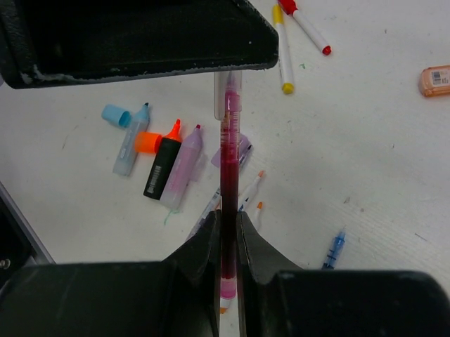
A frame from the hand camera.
**Tell which is farther away: the blue pen seen at (x=336, y=247) or the pink pen seen at (x=181, y=171).**
the pink pen

**Find the depth of the orange highlighter seen at (x=434, y=77).**
about 24.4 cm

**wondering how long the pink pen seen at (x=181, y=171) is**
about 10.2 cm

**From this photo, how wide is the pink pen seen at (x=181, y=171)?**
about 2.3 cm

